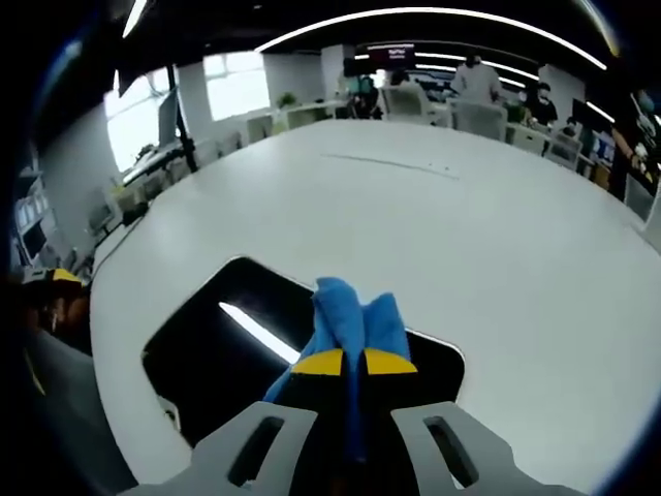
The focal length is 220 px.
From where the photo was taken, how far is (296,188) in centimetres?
33.5

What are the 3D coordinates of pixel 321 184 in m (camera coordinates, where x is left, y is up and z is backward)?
(0.032, 0.110, -0.337)

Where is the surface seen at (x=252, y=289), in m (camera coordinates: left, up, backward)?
(0.077, -0.031, -0.176)

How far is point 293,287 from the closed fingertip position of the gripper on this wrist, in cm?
7.4

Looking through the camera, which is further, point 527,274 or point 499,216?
point 499,216

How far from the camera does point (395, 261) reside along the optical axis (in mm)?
194

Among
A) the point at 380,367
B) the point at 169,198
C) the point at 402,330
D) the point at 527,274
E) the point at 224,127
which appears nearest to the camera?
the point at 380,367

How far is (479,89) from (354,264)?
227.9 centimetres

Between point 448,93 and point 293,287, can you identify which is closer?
point 293,287

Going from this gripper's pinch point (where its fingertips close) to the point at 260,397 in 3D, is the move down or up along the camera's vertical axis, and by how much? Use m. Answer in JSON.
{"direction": "down", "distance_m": 0.034}

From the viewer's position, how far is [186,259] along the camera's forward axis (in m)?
0.225

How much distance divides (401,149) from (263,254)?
0.420m

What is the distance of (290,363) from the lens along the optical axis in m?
0.126

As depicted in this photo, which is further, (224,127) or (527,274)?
(224,127)

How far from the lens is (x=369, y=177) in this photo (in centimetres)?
34.4

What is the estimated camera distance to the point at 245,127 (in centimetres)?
400.2

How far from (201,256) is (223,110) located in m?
5.080

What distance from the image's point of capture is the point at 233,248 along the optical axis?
0.758ft

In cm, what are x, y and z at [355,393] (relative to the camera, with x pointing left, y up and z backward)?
(-0.6, -6.3, -8.4)

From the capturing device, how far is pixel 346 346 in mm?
106

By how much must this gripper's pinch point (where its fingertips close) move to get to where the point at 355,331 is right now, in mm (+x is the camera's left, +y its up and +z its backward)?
(4, 14, 16)

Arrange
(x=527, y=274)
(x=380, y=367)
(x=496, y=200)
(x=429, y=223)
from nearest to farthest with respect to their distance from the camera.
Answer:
(x=380, y=367)
(x=527, y=274)
(x=429, y=223)
(x=496, y=200)

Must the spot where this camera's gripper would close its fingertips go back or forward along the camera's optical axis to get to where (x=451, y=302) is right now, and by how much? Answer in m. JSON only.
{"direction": "forward", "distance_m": 0.027}

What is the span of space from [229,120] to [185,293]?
510.5 cm

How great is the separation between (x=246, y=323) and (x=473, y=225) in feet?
0.842

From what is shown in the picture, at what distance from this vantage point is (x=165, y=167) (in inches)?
30.72

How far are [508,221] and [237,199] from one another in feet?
1.370
